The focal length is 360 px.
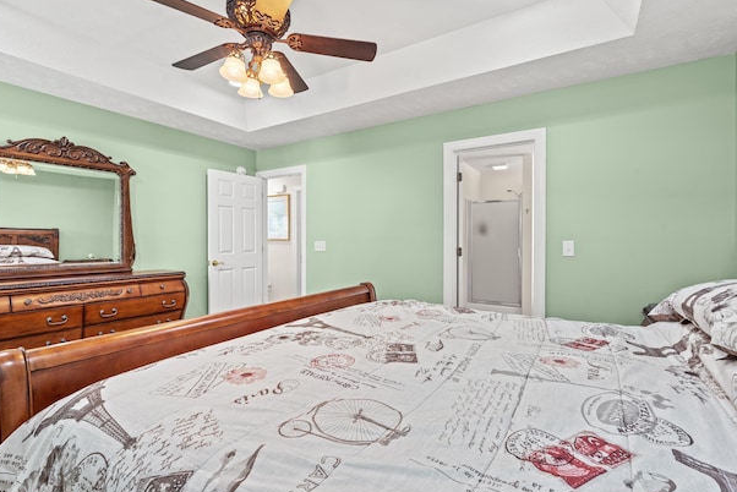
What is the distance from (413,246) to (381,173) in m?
0.79

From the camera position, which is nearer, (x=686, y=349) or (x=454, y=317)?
(x=686, y=349)

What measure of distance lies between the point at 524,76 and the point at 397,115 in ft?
3.74

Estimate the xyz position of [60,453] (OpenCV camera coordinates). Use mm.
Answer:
(-776, 523, 934)

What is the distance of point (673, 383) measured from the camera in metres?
1.11

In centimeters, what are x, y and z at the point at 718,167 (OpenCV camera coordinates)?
(216, -49, 219)

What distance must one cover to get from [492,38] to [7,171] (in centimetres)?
359

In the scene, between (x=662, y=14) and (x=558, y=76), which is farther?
(x=558, y=76)

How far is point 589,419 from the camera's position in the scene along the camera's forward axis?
3.02 ft

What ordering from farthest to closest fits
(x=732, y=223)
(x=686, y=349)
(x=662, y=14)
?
(x=732, y=223), (x=662, y=14), (x=686, y=349)

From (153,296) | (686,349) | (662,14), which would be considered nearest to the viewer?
(686,349)

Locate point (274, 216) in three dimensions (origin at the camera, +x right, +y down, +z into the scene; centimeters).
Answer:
(-163, -53, 632)

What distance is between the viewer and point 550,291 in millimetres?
2707

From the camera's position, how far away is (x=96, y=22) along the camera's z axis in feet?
7.96

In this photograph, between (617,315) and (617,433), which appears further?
(617,315)

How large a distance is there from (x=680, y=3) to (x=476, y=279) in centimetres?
457

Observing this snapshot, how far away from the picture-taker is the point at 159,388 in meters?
1.09

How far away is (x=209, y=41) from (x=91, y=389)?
2.51 metres

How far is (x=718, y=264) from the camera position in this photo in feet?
7.24

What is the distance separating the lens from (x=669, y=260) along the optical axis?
7.63 feet

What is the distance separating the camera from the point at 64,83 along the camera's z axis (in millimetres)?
2683

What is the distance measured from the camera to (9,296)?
241 cm

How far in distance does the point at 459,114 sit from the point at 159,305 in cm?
306
